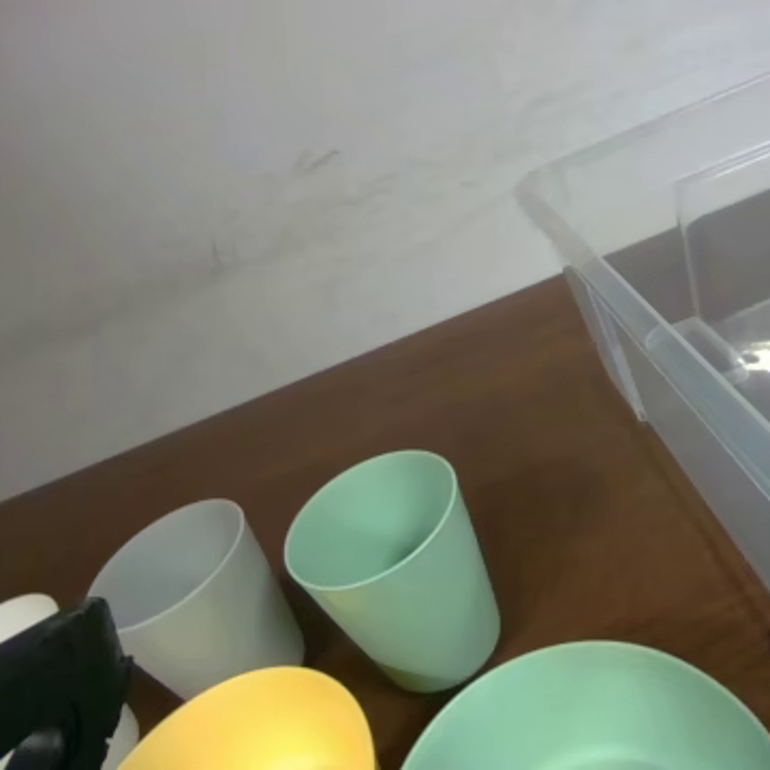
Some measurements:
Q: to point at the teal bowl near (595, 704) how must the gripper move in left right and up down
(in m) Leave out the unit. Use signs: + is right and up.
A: (+0.047, -0.134)
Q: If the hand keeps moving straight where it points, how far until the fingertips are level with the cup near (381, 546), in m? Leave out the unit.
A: 0.191
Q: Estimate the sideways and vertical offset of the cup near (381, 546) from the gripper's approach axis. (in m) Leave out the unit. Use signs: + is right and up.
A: (-0.037, -0.140)
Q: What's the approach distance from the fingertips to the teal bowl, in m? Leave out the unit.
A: 0.098
